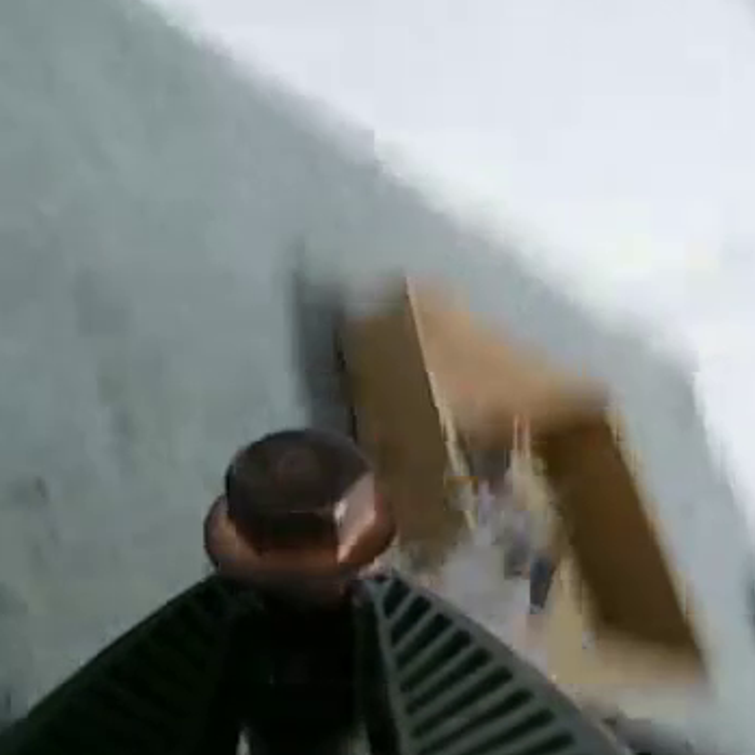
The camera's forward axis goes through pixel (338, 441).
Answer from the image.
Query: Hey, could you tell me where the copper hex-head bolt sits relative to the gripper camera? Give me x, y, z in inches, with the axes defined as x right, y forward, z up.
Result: (-0.2, 4.5, -0.4)
